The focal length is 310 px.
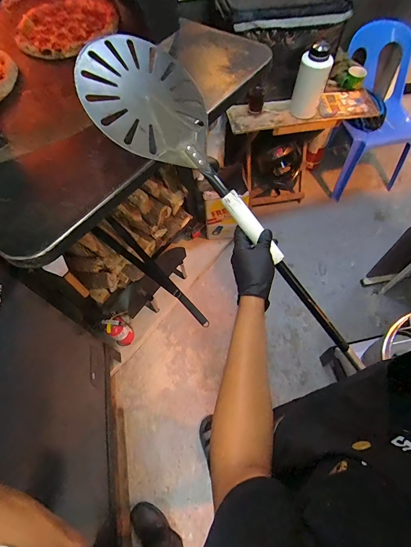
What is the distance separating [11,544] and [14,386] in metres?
1.05

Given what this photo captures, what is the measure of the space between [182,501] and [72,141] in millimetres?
1412

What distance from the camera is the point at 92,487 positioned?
4.108 ft

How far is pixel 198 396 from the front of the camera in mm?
1492

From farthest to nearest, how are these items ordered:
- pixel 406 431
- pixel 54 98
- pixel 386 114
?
pixel 386 114, pixel 54 98, pixel 406 431

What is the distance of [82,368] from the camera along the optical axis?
1421 mm

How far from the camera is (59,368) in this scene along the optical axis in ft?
4.49

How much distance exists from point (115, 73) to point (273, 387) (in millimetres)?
1468

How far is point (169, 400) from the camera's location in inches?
58.53

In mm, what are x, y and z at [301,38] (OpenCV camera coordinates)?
(358, -874, 1143)

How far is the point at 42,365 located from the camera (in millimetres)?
1331

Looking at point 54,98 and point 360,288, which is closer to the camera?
point 54,98

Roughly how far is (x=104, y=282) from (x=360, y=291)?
135.1 cm

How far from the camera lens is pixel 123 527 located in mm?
1207

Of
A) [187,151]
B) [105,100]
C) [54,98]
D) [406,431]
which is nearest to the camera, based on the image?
[406,431]

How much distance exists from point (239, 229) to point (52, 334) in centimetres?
116.1

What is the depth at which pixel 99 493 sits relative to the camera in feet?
4.10

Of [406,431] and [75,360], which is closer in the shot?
[406,431]

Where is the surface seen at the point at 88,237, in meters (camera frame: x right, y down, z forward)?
(-0.479, -0.149, 1.254)

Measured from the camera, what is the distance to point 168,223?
1537mm

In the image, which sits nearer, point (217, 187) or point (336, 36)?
point (217, 187)

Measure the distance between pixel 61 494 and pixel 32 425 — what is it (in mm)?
284

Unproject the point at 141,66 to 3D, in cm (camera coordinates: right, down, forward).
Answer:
(-10.9, -35.4, 52.5)
